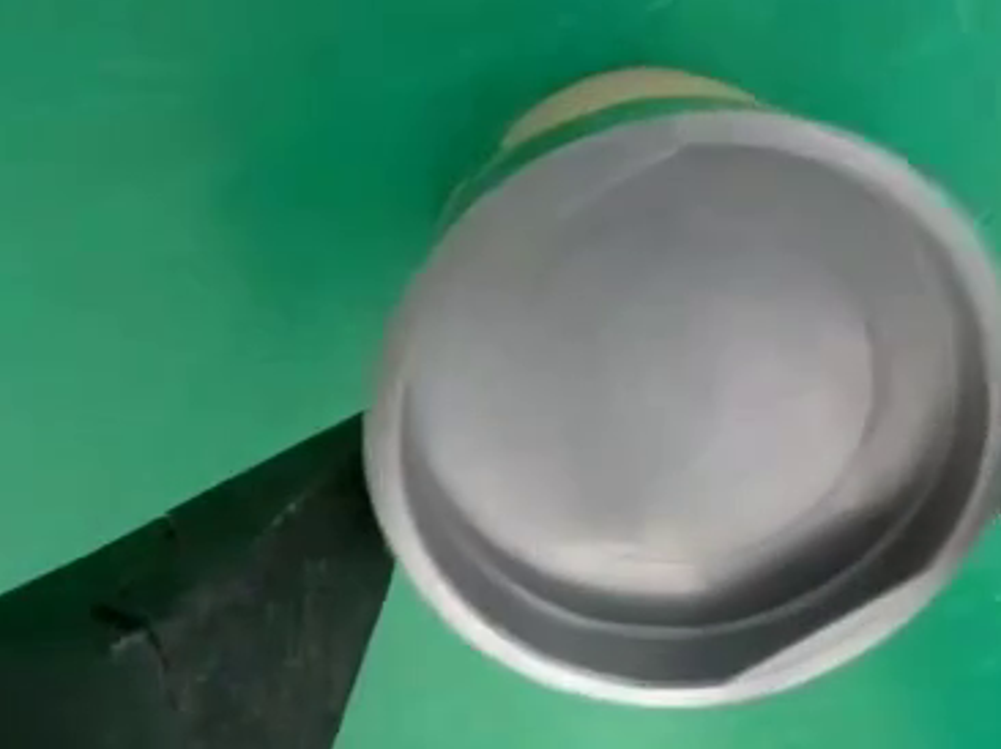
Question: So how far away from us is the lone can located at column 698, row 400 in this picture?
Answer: Roughly 9.8 cm.

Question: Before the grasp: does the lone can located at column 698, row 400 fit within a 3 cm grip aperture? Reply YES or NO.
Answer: NO.

